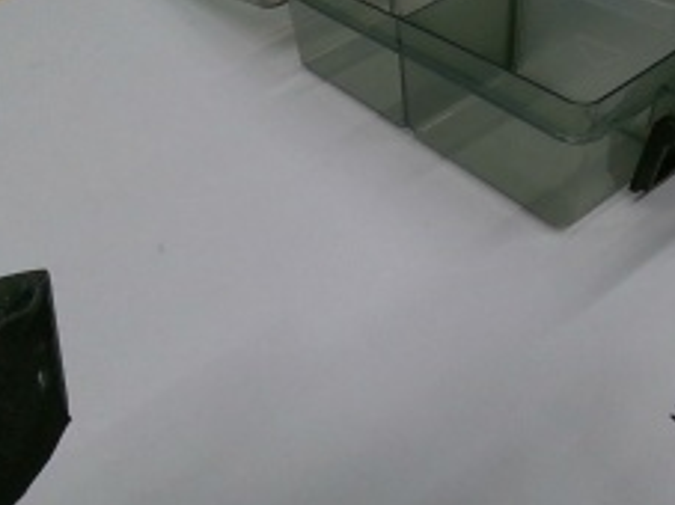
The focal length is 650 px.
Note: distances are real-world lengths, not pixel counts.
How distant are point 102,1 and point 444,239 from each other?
9.08 inches

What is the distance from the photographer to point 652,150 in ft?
0.553

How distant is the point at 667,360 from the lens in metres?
0.148

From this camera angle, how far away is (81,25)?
305 millimetres

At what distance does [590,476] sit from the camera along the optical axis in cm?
13.2

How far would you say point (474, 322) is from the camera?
0.163m

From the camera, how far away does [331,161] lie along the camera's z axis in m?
0.213

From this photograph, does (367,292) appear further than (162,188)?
No

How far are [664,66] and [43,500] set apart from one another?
17.7 cm

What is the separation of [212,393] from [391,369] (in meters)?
0.044

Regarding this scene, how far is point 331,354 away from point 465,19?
0.364 ft

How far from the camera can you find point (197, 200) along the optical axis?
20.9cm

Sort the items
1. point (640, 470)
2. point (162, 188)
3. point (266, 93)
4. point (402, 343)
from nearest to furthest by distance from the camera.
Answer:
point (640, 470)
point (402, 343)
point (162, 188)
point (266, 93)

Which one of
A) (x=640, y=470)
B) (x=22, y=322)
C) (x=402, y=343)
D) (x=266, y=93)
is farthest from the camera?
(x=266, y=93)

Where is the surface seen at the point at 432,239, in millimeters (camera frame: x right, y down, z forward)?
(27, -4, 183)

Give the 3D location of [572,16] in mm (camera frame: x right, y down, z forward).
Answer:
(70, -70, 196)

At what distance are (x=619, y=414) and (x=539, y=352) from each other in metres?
0.023

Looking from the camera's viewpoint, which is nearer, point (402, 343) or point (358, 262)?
point (402, 343)

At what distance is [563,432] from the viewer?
0.457 ft

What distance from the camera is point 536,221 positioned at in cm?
18.3

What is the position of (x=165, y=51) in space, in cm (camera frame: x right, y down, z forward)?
(-7.3, -8.5, 27.7)

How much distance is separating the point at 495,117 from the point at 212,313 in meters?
0.093
